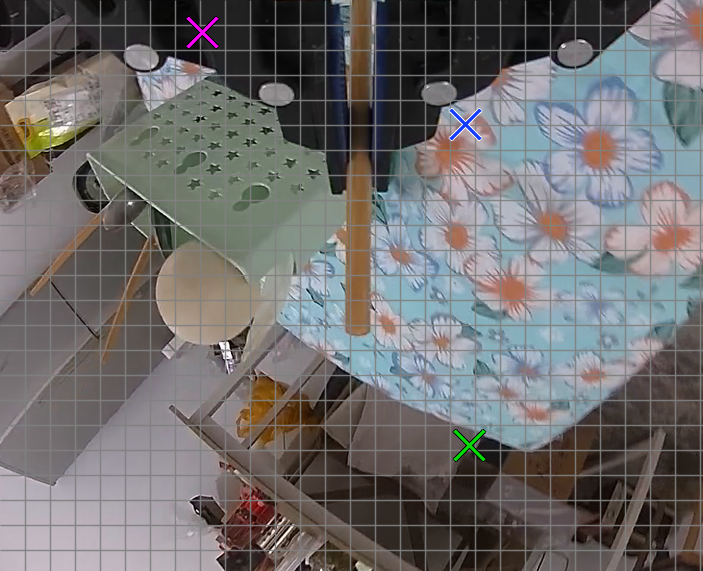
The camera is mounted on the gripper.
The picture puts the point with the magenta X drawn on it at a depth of 2.4 in.
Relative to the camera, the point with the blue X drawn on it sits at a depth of 8.8 in.
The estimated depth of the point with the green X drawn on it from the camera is 48.4 in.
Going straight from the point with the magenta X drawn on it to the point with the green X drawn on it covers 52.8 in.
